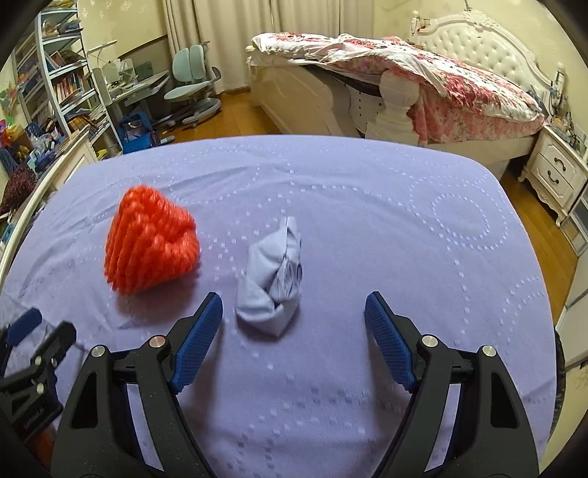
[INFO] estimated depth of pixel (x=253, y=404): 9.0 centimetres
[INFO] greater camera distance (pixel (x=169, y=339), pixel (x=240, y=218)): pixel (x=240, y=218)
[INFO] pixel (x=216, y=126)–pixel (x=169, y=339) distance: 201.9 centimetres
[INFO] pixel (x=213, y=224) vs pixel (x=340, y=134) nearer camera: pixel (x=213, y=224)
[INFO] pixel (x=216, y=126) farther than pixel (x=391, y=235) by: 156.0 centimetres
